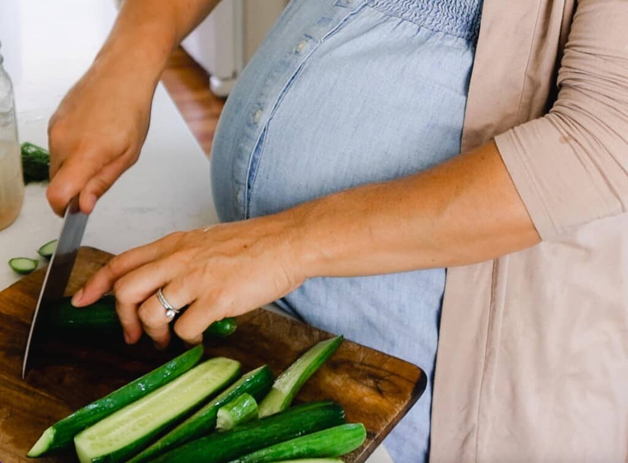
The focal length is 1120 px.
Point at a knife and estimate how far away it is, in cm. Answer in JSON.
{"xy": [58, 266], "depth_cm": 80.4}
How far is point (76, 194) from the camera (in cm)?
85.7
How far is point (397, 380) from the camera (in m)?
0.804
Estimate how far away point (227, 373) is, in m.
0.780
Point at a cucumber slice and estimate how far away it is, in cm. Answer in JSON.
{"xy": [111, 403], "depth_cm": 74.6}
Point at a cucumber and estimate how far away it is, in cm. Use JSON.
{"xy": [100, 319], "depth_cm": 81.5}
